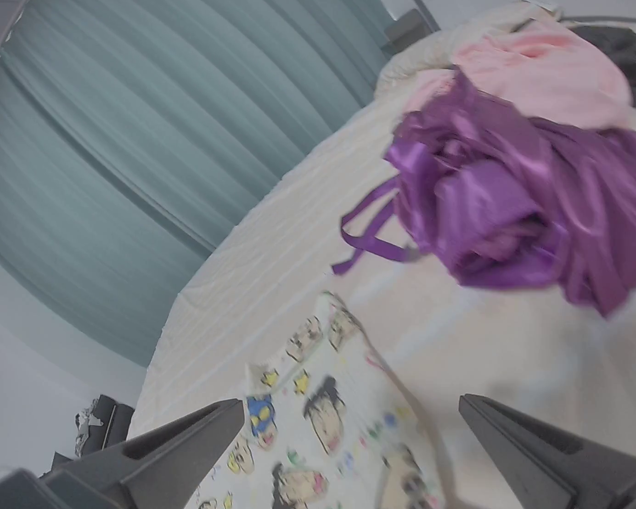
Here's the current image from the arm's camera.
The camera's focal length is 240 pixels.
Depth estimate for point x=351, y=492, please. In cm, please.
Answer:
8.8 cm.
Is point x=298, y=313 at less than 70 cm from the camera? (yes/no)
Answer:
Yes.
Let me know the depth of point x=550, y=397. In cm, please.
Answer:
7.4 cm.
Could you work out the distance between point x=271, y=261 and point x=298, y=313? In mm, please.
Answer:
207 mm.
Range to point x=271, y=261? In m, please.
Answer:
0.477 m.
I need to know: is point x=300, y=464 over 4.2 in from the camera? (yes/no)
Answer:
Yes.
